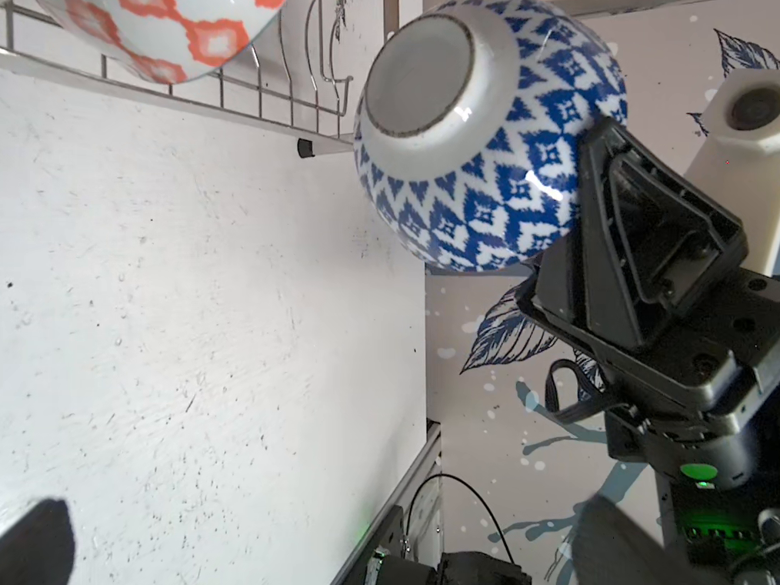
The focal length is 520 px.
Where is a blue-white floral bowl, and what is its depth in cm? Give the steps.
Pixel: (495, 78)
Endpoints: (369, 76), (576, 176)
Span in pixels = √((576 − 369)² + (176 − 76)²) = 230 px
True span ≈ 8.4 cm
Depth = focal length × true span / span in pixels = 520 × 8.4 / 230 = 19.0 cm
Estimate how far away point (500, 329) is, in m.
0.771
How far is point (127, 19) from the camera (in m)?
0.128
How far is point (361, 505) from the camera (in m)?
0.528
